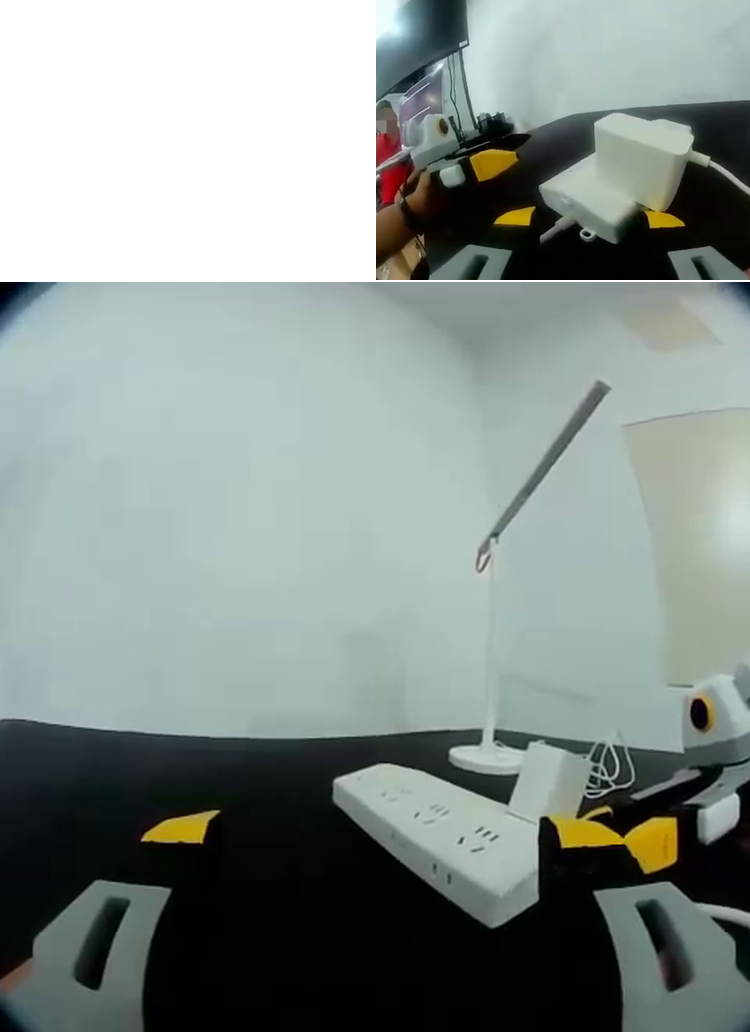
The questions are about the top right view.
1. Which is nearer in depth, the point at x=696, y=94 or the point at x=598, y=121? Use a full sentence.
Between the point at x=696, y=94 and the point at x=598, y=121, the one closer to the camera is the point at x=598, y=121.
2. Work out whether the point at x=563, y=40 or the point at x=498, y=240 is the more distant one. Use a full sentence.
Measured from the camera, the farther of the point at x=563, y=40 and the point at x=498, y=240 is the point at x=563, y=40.
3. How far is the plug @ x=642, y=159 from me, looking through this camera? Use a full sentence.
The photo places the plug @ x=642, y=159 at a depth of 9.2 centimetres.
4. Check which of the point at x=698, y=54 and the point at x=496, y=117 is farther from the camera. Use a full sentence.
Between the point at x=698, y=54 and the point at x=496, y=117, the greater distance from the camera belongs to the point at x=496, y=117.
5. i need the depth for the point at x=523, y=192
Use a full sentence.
The point at x=523, y=192 lies at roughly 22.3 centimetres from the camera.
